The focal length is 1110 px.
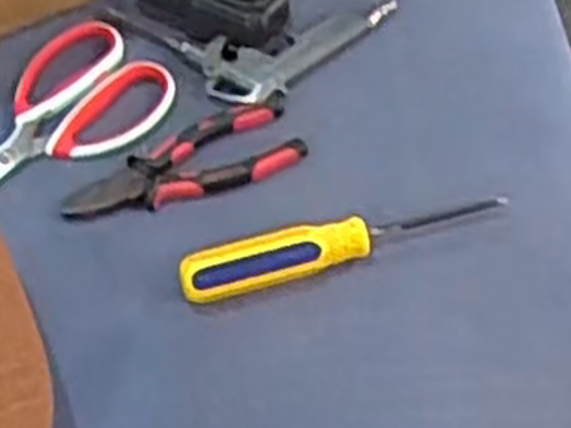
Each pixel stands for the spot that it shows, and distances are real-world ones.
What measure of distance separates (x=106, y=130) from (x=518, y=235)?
27.0cm

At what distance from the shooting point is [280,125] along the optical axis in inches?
28.28

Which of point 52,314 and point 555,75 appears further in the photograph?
point 555,75

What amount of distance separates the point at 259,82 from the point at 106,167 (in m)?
0.116

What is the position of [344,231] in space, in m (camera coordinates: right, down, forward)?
(0.035, 0.011, 0.661)

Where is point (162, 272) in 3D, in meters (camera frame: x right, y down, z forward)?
(-0.075, 0.036, 0.670)

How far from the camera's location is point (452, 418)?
24.32 inches

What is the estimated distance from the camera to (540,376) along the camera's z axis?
637mm

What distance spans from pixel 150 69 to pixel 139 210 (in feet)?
0.326

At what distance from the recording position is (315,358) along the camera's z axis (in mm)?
633

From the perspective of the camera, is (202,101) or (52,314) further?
(202,101)

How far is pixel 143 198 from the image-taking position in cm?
69.8

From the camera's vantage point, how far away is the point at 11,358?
1.880ft

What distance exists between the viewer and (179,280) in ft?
2.174

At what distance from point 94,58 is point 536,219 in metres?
0.307

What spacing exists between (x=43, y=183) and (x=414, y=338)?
0.256 metres

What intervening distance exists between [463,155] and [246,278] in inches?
6.35

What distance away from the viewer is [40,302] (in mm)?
661

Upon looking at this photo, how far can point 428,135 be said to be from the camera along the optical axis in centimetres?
70.5

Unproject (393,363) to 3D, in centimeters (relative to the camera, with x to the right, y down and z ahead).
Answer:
(6.2, 8.6, 63.2)
